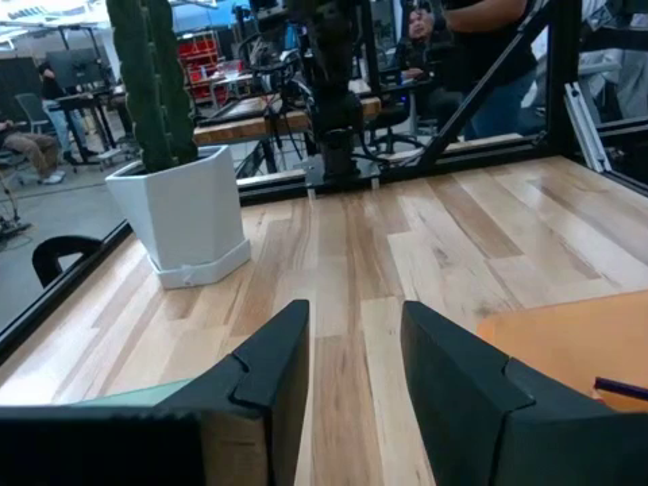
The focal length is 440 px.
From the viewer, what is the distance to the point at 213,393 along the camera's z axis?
62 millimetres

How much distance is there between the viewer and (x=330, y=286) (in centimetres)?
46.4

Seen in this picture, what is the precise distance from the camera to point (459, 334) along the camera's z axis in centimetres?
8.5

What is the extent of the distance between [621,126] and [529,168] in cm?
19.8

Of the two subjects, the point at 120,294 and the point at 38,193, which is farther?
the point at 38,193

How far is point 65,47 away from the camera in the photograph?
15.929ft

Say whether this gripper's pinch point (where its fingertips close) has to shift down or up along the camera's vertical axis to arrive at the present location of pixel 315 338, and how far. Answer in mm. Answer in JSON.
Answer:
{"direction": "down", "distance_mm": 64}

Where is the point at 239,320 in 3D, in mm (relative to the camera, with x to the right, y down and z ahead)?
(-84, 78, 436)

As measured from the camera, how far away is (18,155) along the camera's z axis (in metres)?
5.150

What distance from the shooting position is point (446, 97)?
1.866 meters

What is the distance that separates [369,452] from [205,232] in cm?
31.5

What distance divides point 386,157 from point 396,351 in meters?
0.484

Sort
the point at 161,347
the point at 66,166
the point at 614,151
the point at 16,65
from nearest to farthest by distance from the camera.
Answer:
the point at 161,347, the point at 614,151, the point at 16,65, the point at 66,166

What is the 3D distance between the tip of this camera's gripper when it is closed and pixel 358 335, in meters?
0.278

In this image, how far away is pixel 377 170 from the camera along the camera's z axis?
739 mm

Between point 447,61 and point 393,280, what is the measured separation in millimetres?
1600

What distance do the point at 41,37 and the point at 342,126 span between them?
566.4 centimetres

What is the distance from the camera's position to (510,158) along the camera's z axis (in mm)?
729

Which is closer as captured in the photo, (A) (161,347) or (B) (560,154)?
(A) (161,347)

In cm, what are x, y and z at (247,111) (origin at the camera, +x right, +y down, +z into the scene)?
(-35.6, -61.3, 204.1)

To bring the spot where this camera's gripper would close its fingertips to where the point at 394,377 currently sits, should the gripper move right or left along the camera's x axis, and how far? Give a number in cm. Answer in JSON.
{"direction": "right", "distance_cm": 4.3}

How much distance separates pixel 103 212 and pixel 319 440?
4443 mm

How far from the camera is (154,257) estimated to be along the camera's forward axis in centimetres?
51.0

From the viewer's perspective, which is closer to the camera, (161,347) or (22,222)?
(161,347)

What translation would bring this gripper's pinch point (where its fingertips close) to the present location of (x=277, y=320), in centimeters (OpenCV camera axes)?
(-2.0, -0.4, -1.7)

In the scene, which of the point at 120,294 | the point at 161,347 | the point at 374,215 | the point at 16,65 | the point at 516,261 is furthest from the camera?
the point at 16,65

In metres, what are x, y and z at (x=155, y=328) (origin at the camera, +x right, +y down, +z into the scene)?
(-0.173, 0.088, 0.446)
